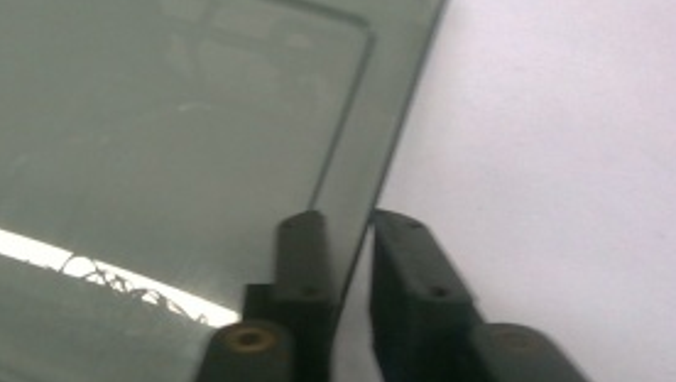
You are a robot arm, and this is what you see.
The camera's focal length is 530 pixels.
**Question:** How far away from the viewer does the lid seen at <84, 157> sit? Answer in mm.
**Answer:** Roughly 133 millimetres.

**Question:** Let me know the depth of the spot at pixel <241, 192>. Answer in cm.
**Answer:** 13.1 centimetres, roughly.

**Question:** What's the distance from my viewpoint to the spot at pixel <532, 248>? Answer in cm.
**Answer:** Roughly 12.9 centimetres from the viewpoint.

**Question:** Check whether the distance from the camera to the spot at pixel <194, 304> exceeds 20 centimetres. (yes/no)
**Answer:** no

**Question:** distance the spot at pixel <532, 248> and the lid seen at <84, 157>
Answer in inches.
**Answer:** Close to 4.5 inches.

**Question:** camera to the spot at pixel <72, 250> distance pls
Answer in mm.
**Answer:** Depth: 127 millimetres.

